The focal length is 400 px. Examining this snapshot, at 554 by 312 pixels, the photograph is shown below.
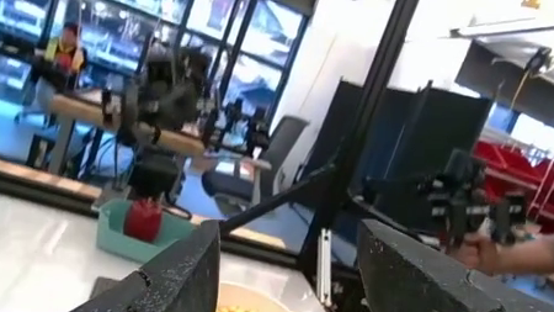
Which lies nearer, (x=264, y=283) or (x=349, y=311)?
(x=264, y=283)

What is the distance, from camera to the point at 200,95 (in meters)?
0.604

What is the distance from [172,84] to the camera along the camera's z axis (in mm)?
609

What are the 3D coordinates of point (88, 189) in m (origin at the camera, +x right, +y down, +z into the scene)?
(-0.390, 0.068, 0.795)

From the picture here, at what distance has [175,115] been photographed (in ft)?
1.920

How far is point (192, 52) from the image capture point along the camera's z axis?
2.153 feet

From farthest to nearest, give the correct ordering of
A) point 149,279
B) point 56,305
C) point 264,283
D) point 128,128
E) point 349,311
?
point 349,311 → point 264,283 → point 128,128 → point 56,305 → point 149,279

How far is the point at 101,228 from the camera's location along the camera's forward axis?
1.972ft

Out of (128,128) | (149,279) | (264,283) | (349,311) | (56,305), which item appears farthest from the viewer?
(349,311)

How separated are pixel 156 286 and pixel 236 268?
0.698 meters

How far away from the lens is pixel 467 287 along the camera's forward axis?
68 mm

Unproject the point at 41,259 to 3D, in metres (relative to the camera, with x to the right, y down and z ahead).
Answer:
(-0.314, 0.137, 0.504)

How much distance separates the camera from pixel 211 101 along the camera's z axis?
2.092ft

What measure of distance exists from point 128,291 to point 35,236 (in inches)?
23.65

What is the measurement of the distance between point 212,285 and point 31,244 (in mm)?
556

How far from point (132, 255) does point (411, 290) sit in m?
0.604

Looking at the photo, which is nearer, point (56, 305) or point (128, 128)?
point (56, 305)

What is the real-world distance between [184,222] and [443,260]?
2.157 feet

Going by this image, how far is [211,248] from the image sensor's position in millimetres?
86

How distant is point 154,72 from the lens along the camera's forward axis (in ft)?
2.004

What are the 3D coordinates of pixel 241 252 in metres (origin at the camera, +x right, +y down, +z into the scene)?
(-0.073, 0.196, 0.804)

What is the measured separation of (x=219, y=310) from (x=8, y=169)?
1.683 ft
